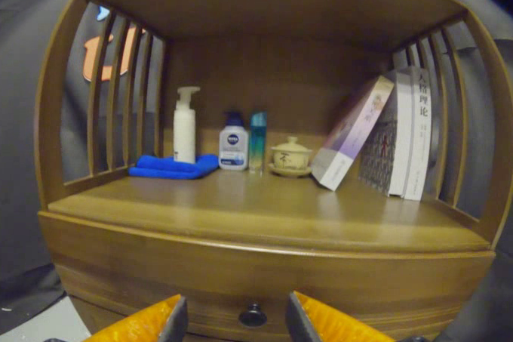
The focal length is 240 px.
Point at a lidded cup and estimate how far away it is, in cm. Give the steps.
Position in the image: (290, 157)
Opposite edges: (272, 154), (310, 158)
Size in pixels = √((310 - 272)² + (158 - 154)²) = 38 px
Physical size ≈ 7.2 cm
Depth = focal length × physical size / size in pixels = 240 × 7.2 / 38 = 45.5 cm
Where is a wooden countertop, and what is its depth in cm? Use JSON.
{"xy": [268, 217], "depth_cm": 23.8}
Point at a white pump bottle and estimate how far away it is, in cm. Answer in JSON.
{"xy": [185, 124], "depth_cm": 44.9}
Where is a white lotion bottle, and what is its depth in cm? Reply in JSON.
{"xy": [232, 145], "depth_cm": 48.6}
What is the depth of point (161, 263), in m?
0.21
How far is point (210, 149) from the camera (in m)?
0.54
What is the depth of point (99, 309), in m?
0.25
